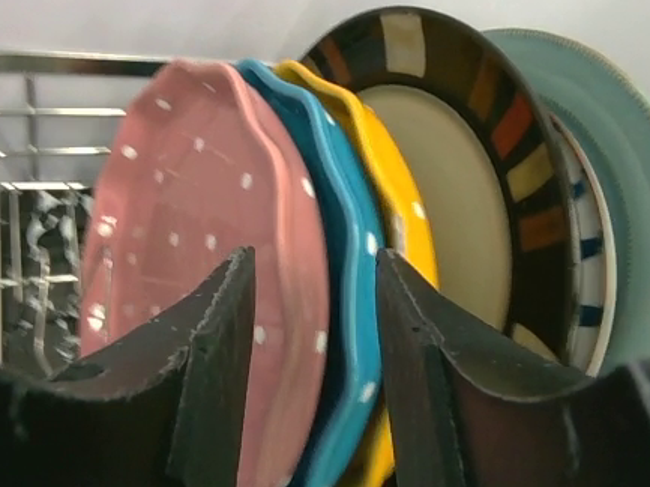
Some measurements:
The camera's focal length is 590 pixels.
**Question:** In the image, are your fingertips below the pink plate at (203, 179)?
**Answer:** yep

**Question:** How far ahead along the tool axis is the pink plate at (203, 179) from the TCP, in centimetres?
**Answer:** 5.8 cm

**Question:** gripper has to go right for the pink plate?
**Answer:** nope

